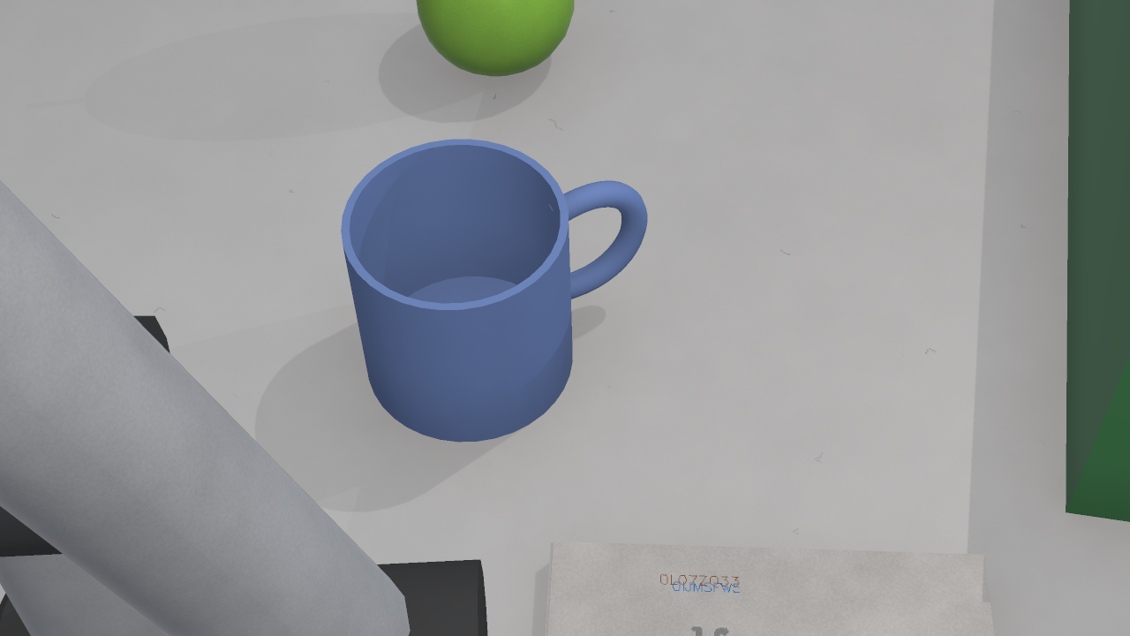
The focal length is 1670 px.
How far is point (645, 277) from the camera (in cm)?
68.0
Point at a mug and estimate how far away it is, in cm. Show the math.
Pixel: (468, 252)
Endpoints: (427, 435), (517, 150)
Span in pixels = √((517 − 427)² + (435 − 150)²) = 299 px
Real span ≈ 11.3 cm
Distance = focal length × real span ÷ span in pixels = 1670 × 11.3 ÷ 299 = 63.1 cm
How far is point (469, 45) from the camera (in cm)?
71.7
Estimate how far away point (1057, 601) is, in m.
0.586
